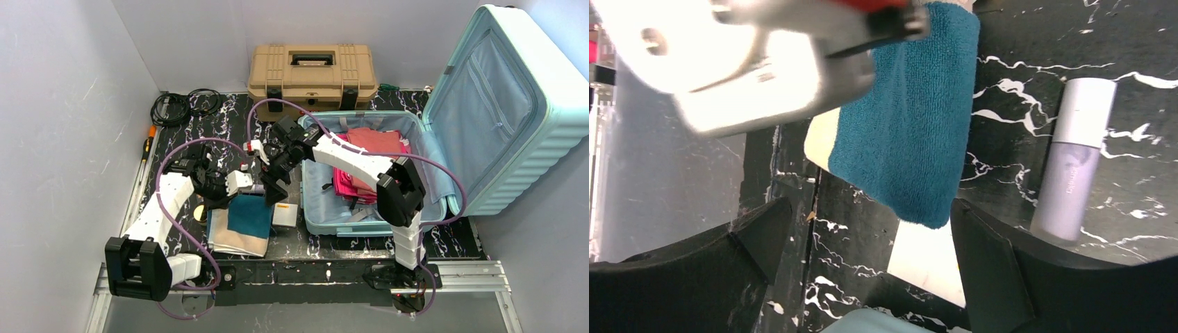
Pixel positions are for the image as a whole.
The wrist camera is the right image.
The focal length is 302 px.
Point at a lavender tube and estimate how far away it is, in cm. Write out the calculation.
Pixel: (1075, 160)
Edges: (1054, 236), (1092, 78)
Span in the image = √((1092 − 1054)² + (236 − 78)²) = 163 px
True span ≈ 11.1 cm
Depth = focal length × true span / span in the image = 302 × 11.1 / 163 = 20.6 cm
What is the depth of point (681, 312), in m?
0.069
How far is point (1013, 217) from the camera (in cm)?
24.8
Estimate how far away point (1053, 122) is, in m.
0.235
